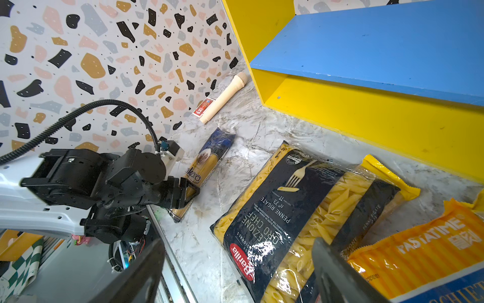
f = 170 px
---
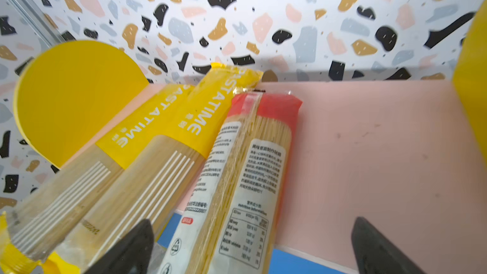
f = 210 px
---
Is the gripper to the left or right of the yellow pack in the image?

right

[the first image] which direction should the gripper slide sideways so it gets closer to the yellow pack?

right

